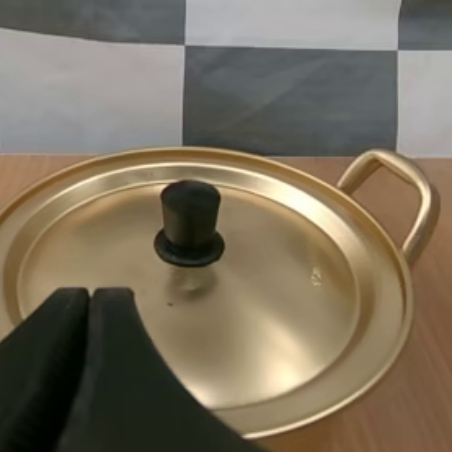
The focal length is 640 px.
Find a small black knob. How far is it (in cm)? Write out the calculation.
Pixel: (188, 240)
Edges: (190, 180), (190, 266)
Size in the image = 266 - 180 = 86 px
True size ~ 3.4 cm
Distance from the camera = focal length * true size / size in the image = 640 * 3.4 / 86 = 25.3 cm
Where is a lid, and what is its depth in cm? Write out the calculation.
Pixel: (271, 286)
Edges: (7, 211), (401, 347)
Size in the image = sqrt((401 - 7)**2 + (347 - 211)**2) = 417 px
True size ~ 15.8 cm
Distance from the camera = focal length * true size / size in the image = 640 * 15.8 / 417 = 24.2 cm
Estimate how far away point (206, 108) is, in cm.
45.9
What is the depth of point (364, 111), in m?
0.46
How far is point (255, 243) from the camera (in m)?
0.27
